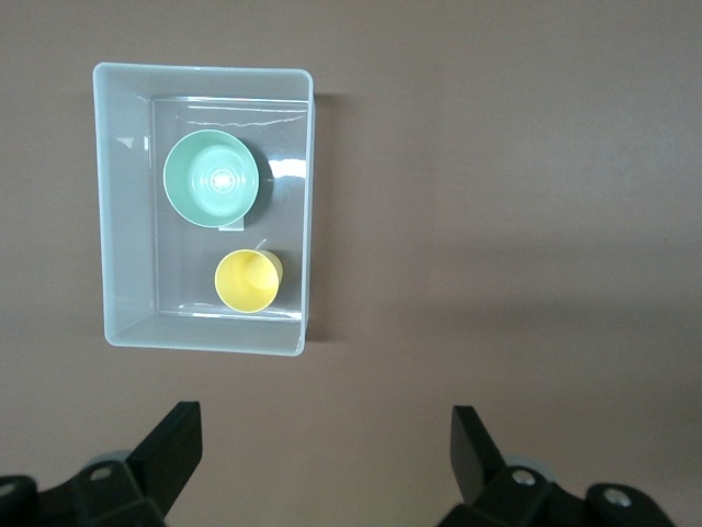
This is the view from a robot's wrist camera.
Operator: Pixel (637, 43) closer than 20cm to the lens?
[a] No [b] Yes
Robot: a
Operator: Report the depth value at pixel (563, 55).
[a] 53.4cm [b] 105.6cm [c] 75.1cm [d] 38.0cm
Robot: a
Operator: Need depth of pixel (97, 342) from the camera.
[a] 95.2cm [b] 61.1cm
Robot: b
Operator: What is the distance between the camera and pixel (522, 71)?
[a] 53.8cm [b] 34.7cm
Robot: a
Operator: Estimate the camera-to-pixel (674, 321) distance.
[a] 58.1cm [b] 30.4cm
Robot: a
